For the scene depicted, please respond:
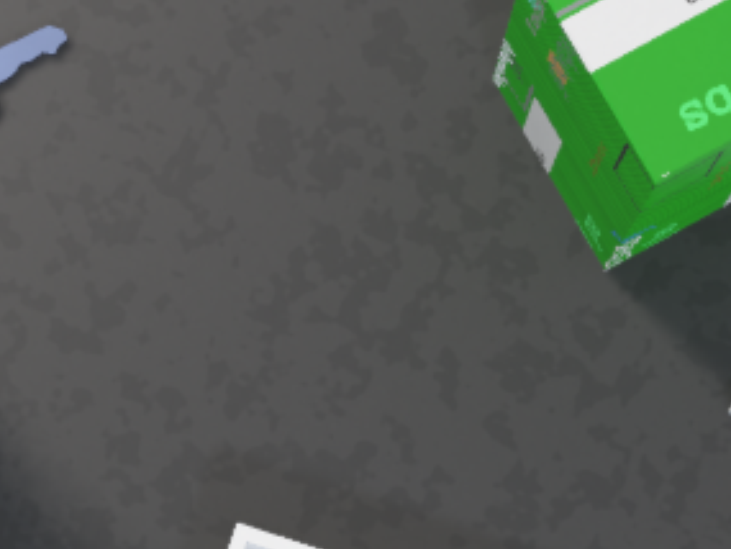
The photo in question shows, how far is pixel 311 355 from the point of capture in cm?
85.3

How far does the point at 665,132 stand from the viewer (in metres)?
0.74

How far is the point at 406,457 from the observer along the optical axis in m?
0.85

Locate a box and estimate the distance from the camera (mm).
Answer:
(701, 42), 746 mm

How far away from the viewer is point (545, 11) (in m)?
0.76
